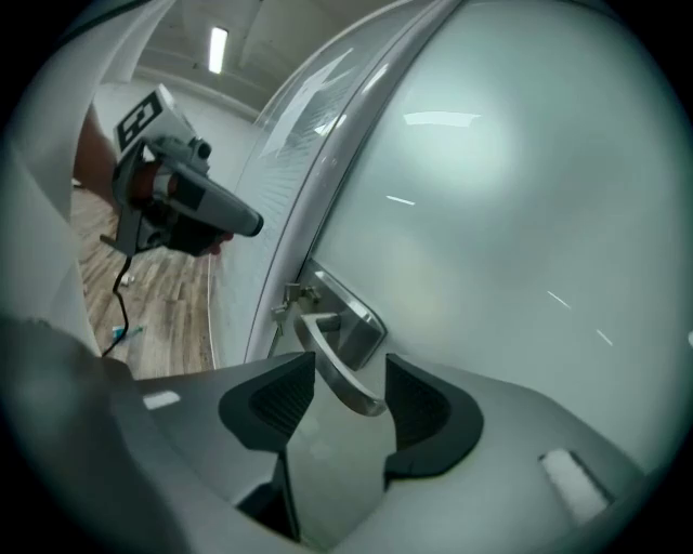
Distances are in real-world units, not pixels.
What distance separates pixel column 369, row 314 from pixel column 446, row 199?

14.1 centimeters

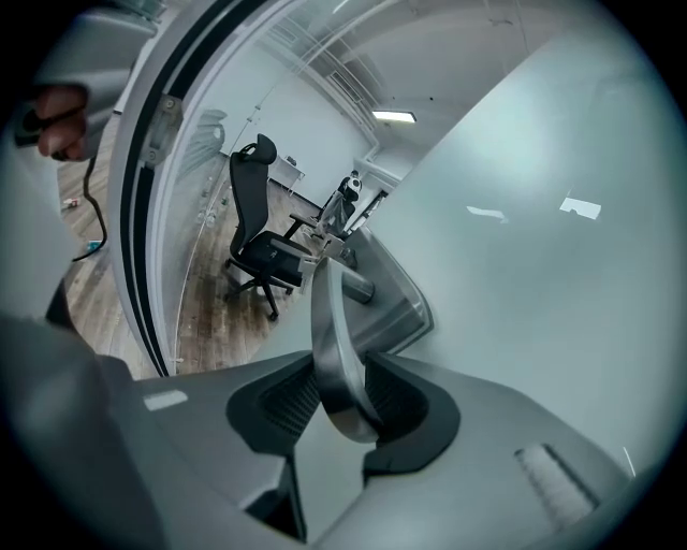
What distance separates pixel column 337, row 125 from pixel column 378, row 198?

206.4 centimeters

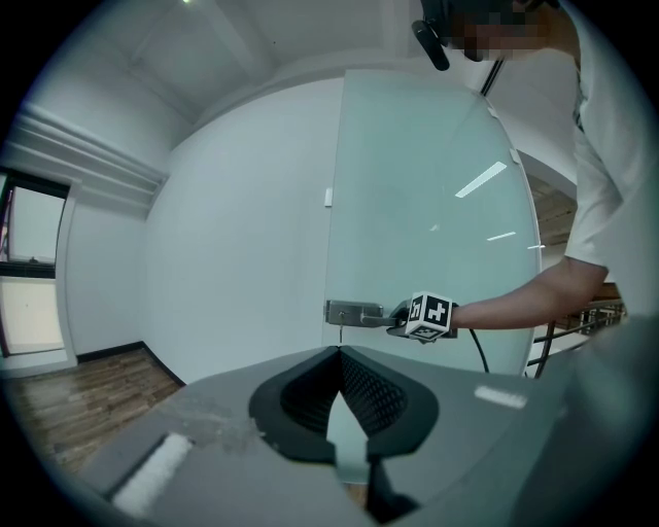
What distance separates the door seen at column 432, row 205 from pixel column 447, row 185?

11.1 centimeters

